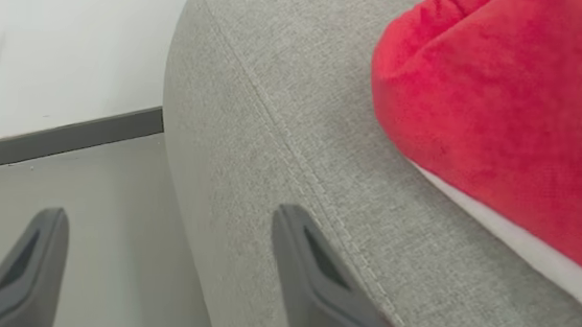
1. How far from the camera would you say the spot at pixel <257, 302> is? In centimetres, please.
About 27.2 centimetres.
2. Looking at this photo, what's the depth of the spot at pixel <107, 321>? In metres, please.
About 0.577 metres.
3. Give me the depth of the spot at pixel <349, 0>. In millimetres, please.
About 334 millimetres.
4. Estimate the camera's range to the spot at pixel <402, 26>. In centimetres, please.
About 24.6 centimetres.
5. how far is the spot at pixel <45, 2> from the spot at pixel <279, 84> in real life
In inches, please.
About 19.5 inches.
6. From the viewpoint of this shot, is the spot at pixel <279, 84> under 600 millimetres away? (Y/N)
Y.
